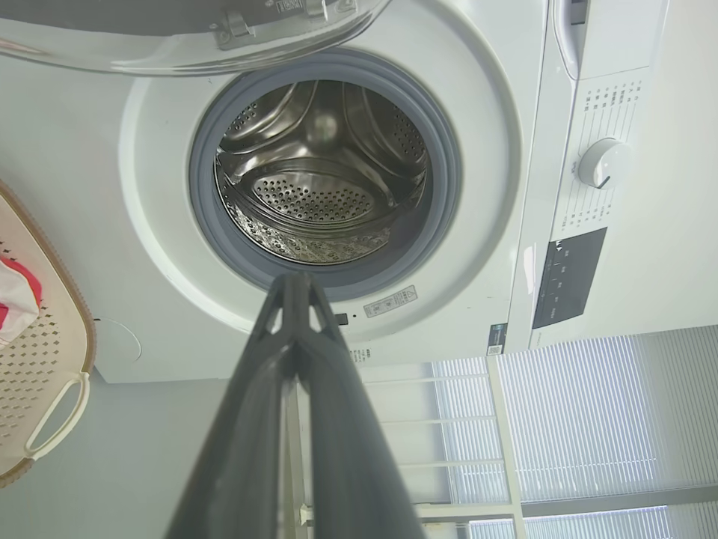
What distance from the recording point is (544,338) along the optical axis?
0.603 metres

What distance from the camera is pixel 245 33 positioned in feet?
1.142

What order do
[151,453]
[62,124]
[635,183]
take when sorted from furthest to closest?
[151,453] → [635,183] → [62,124]

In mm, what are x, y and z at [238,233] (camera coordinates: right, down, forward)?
(-170, -51, 497)

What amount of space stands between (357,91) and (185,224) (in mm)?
280

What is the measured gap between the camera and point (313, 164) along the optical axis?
46.9 centimetres

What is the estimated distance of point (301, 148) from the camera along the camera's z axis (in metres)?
0.460

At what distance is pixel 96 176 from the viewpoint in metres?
0.407

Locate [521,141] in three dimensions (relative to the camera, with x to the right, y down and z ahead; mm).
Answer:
(179, -142, 421)

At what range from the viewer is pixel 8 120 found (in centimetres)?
36.6

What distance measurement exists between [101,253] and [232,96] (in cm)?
29.0

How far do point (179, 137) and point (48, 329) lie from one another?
0.317 metres

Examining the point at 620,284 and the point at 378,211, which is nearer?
the point at 378,211

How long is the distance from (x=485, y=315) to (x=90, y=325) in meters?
0.554

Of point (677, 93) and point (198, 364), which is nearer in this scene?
point (677, 93)

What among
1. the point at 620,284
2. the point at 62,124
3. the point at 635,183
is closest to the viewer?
the point at 62,124

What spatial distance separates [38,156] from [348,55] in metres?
0.393

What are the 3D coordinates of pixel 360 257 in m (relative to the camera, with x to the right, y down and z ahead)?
(0.001, -0.018, 0.525)

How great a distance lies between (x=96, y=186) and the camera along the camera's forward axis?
0.415 meters

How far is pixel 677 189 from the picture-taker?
50.0cm

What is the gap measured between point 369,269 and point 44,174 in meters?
0.447

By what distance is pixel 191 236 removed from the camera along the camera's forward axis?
0.479 meters
